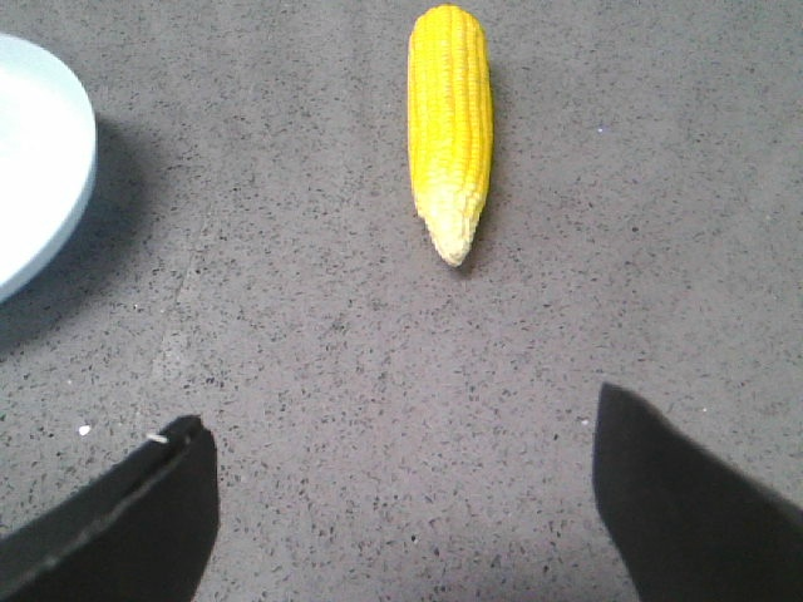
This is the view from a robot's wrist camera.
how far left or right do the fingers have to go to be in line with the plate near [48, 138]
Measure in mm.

From here, 211 millimetres to the left.

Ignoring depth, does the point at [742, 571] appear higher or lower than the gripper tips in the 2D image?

In the 2D image, the point at [742, 571] appears lower than the gripper tips.

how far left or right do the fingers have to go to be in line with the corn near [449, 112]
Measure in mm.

From here, 23 millimetres to the right.

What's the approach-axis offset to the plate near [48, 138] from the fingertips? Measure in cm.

About 27.6 centimetres along the axis.

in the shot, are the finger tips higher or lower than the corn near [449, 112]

The finger tips are lower in the shot.

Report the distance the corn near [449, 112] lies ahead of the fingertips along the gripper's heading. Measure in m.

0.241 metres forward.

